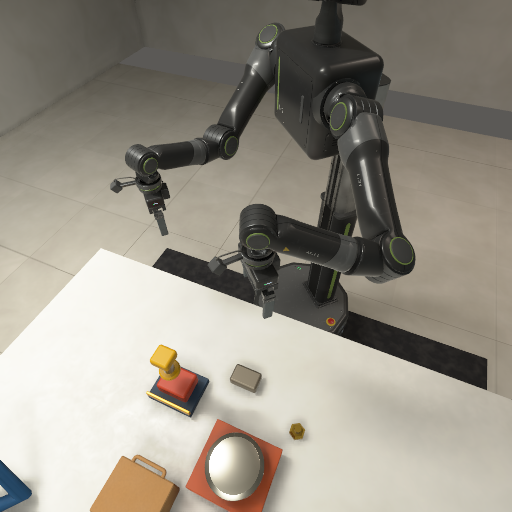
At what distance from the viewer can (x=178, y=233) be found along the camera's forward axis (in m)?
2.62

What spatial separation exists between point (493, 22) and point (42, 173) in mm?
4301

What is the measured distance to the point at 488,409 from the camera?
3.515 ft

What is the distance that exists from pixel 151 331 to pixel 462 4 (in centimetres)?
397.3

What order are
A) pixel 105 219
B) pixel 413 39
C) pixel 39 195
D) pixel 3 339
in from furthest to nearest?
1. pixel 413 39
2. pixel 39 195
3. pixel 105 219
4. pixel 3 339

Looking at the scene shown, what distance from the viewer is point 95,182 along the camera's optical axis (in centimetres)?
300.9

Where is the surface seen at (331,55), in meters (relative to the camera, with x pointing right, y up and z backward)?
(0.186, 0.495, -0.872)

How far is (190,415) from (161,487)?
8.11 inches

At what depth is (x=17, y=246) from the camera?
2.55 m

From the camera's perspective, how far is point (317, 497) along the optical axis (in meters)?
0.93

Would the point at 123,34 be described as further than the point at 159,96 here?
Yes

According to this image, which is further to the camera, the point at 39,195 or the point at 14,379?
the point at 39,195

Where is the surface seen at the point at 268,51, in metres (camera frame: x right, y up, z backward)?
(0.038, 0.619, -1.069)

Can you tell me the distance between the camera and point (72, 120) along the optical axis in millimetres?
3657

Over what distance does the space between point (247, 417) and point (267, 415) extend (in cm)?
6.0

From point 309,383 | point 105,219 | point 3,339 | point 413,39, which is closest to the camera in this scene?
point 309,383

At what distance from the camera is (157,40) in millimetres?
4742

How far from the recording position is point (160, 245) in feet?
8.36

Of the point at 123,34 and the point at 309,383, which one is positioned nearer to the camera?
the point at 309,383

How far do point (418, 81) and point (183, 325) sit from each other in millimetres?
3920

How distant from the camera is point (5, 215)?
9.053ft

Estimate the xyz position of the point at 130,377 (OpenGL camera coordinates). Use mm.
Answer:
(-406, -393, -1143)

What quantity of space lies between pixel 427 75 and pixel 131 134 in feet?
10.34
